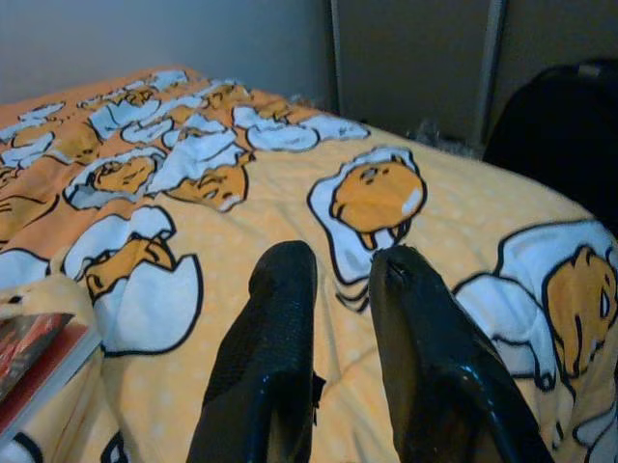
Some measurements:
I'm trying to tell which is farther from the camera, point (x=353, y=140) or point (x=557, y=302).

The more distant is point (x=353, y=140).

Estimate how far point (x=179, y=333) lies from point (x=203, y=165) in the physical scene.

Straight line: 32.4 centimetres.

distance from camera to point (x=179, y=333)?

Approximately 34.4 centimetres.

